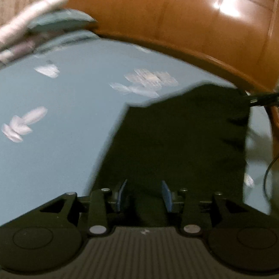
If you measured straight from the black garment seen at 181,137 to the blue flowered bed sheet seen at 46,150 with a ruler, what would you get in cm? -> about 24.8 centimeters
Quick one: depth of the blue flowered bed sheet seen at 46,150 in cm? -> about 24.5 centimeters
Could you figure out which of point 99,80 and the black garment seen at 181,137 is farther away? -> point 99,80
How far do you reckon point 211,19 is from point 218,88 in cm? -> about 43.0 centimeters
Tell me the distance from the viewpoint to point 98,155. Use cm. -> about 25.6 centimeters
